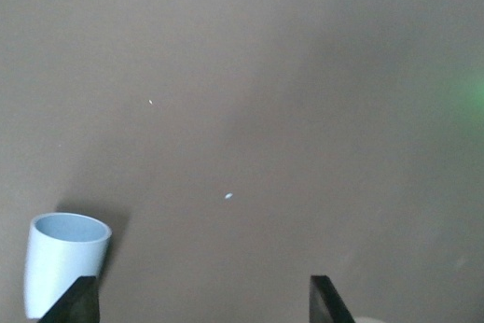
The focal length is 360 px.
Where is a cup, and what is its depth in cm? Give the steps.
Position in the image: (67, 243)
Endpoints: (25, 262), (100, 271)
Span in pixels = sqrt((100 - 25)**2 + (271 - 262)**2) = 76 px
Physical span ~ 7.8 cm
Distance = focal length * physical span / span in pixels = 360 * 7.8 / 76 = 36.9 cm
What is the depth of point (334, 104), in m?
0.48
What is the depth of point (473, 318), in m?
0.57
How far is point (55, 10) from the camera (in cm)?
39.8
